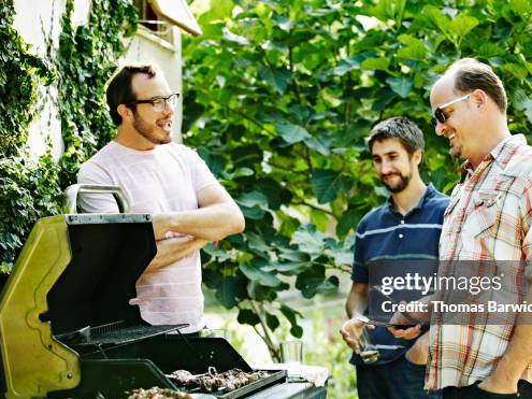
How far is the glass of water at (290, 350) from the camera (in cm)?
344.9
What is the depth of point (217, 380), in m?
2.621
